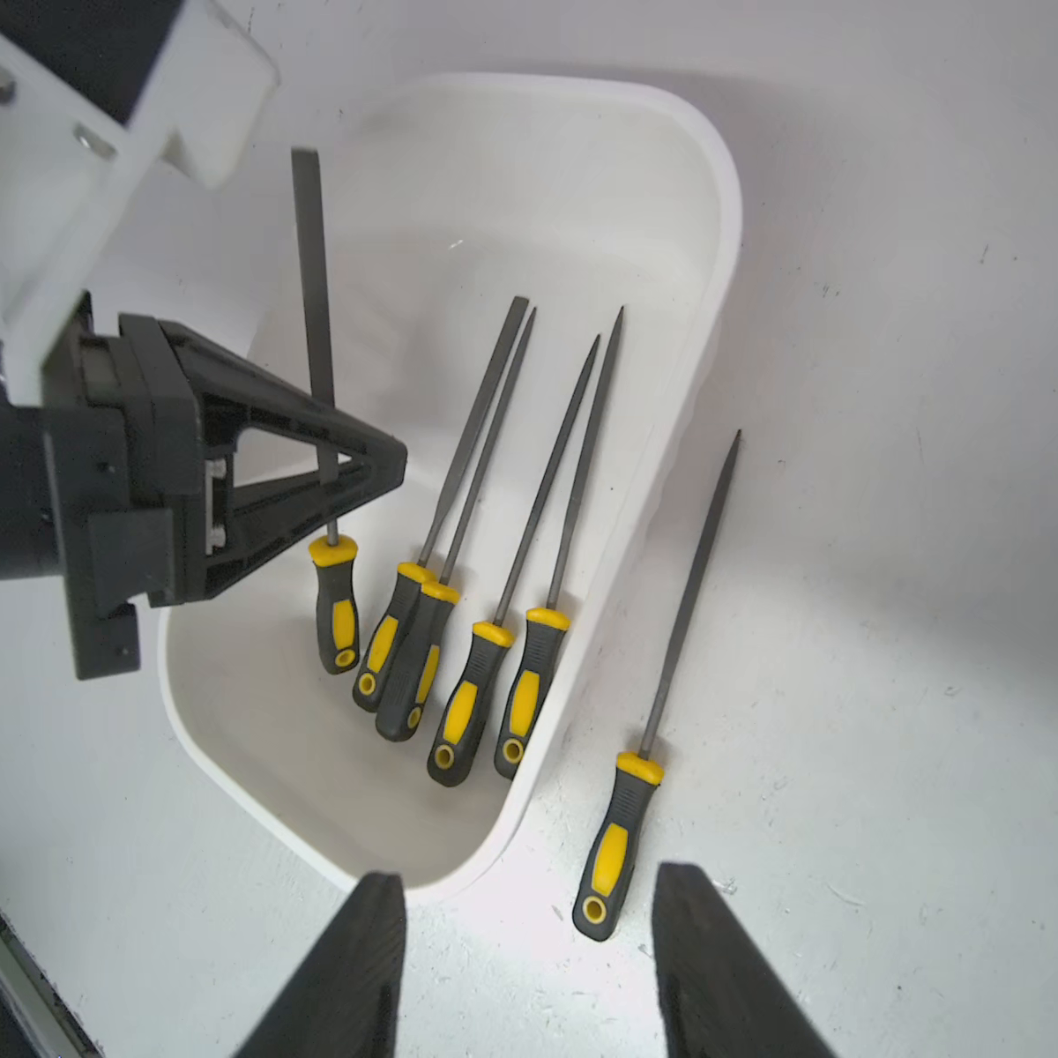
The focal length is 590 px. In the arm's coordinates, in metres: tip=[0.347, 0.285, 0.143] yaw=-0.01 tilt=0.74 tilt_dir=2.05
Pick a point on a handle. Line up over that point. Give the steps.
Handle: pixel (608, 868)
Going straight down, the gripper lands at: (627, 765)
Error right in the picture ≈ -0.007 m
Error up in the picture ≈ -0.033 m
Picture right, in the arm's axes = (cos(yaw), sin(yaw)) = (cos(-0.01), sin(-0.01)) = (1.000, -0.010)
Picture up, in the arm's axes = (-sin(yaw), cos(yaw)) = (0.010, 1.000)
Move = error right × picture right + error up × picture up = -0.007 × (1.000, -0.010) + (-0.033) × (0.010, 1.000) = (-0.007, -0.033) m
Target = tip + move = (0.347, 0.285) + (-0.007, -0.033) = (0.340, 0.252) m
Distance to move = √((-0.007)² + (-0.033)²) = 0.034 m
Lined up before moving (within 0.02 m)? 0.034 ≥ 0.02, so no
